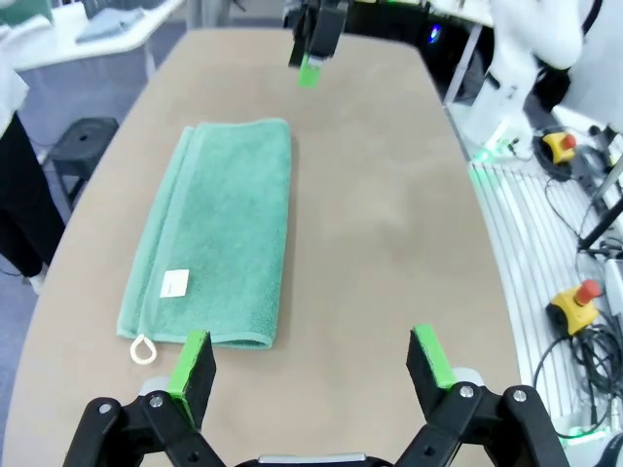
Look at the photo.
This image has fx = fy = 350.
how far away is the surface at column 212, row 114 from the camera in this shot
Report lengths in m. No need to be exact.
The surface at column 212, row 114 sits about 0.56 m away.

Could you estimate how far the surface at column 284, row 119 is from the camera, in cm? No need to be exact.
About 57 cm.

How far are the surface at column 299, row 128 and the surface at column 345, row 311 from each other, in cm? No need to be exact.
That's roughly 32 cm.

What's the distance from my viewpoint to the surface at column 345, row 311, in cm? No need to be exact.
Maybe 39 cm.

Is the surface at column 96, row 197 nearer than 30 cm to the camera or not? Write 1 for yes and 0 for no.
0

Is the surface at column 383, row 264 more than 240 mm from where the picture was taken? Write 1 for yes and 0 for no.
1

